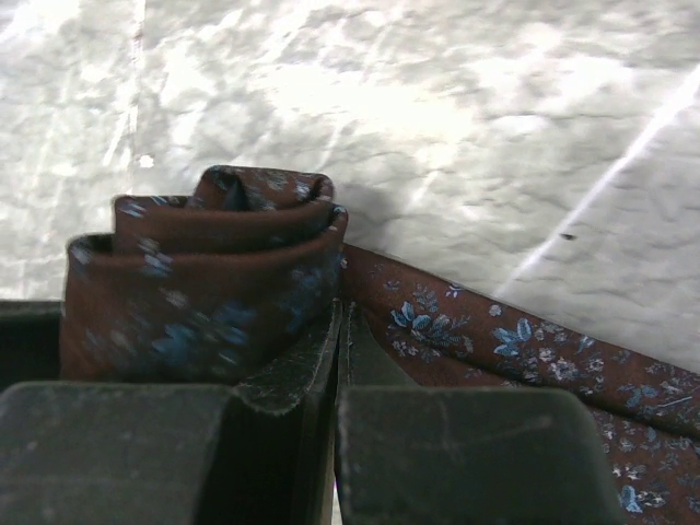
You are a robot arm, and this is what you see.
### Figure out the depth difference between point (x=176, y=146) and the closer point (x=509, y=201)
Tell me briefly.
The range offset of point (x=176, y=146) beyond point (x=509, y=201) is 3.8 centimetres.

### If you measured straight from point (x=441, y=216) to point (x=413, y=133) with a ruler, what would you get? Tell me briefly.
Point (x=441, y=216) and point (x=413, y=133) are 2.7 centimetres apart.

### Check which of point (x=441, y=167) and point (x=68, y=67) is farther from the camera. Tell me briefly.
Of point (x=441, y=167) and point (x=68, y=67), the more distant from the viewpoint is point (x=68, y=67).

